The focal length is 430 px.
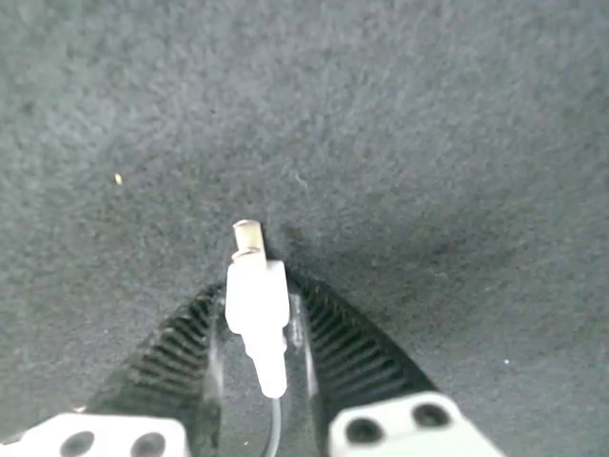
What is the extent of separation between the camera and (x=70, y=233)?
0.429ft

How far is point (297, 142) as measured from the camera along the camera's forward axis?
0.386 ft

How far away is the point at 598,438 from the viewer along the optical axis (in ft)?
0.574

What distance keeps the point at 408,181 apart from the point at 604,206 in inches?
2.31

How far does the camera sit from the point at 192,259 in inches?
5.28

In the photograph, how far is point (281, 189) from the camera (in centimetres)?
12.5

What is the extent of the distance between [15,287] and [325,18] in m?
0.127

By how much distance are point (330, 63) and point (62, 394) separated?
0.525ft

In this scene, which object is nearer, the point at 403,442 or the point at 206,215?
the point at 403,442

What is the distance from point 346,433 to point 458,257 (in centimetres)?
7.9

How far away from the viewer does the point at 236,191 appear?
0.408 ft

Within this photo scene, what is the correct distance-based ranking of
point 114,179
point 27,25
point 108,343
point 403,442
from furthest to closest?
point 108,343
point 114,179
point 27,25
point 403,442

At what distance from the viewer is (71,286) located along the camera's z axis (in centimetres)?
14.1

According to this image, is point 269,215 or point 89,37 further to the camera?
point 269,215

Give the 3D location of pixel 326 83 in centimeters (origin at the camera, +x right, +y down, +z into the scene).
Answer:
(0.7, -3.5, 11.0)

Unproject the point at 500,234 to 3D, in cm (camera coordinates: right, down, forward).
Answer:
(6.1, 0.4, 13.3)

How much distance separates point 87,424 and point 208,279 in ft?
0.206

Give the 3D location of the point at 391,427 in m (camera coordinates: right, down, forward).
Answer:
(0.016, 0.036, 0.077)

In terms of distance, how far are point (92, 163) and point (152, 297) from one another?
1.89 inches

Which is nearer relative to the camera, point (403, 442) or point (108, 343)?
point (403, 442)

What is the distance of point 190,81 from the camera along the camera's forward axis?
0.108 m

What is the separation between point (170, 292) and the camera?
141 mm

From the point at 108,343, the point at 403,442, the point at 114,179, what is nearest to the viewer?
the point at 403,442
